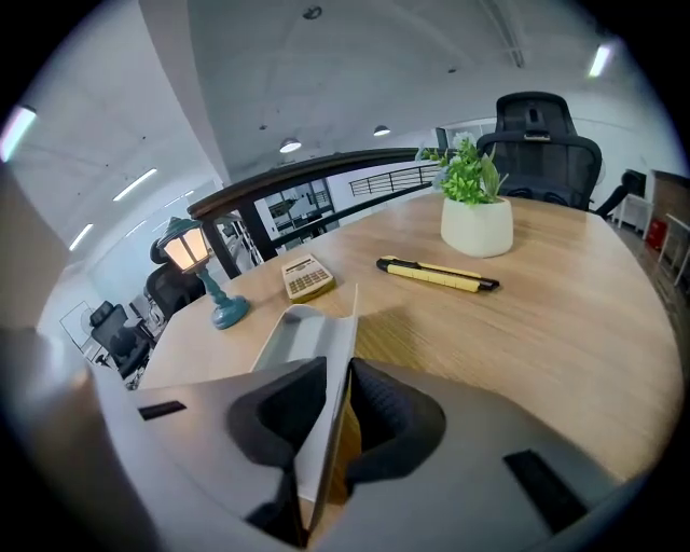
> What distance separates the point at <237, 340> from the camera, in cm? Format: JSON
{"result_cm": 19.9}
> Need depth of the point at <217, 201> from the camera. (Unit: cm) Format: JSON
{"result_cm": 41.2}
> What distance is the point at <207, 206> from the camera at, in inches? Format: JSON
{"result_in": 15.8}
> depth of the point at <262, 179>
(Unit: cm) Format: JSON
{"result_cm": 46.3}
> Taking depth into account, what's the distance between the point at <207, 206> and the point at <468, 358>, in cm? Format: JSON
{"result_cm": 67.0}
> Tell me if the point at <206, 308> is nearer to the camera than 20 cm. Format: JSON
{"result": false}
